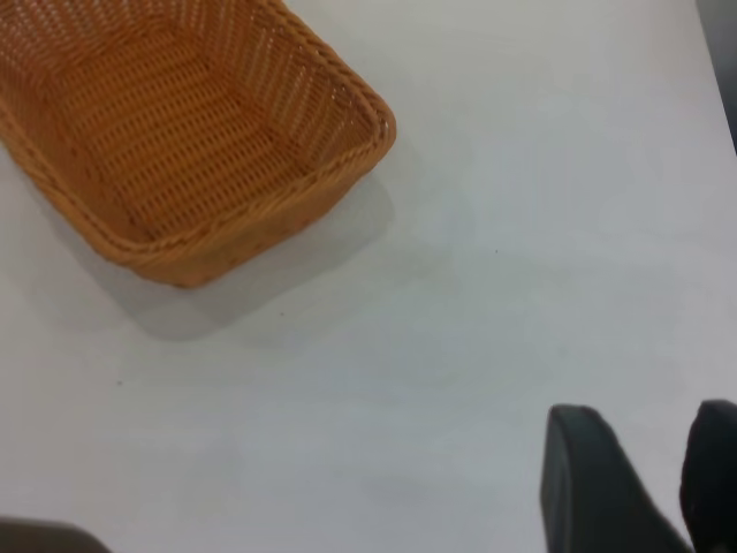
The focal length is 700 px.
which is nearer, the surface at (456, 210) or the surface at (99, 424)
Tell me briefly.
Closer: the surface at (99, 424)
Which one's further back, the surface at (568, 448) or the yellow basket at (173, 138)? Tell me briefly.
Probably the yellow basket at (173, 138).
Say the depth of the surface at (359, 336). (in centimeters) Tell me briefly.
Close to 46.5 centimetres.
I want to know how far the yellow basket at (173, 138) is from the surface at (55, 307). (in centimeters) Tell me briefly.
About 14.8 centimetres.
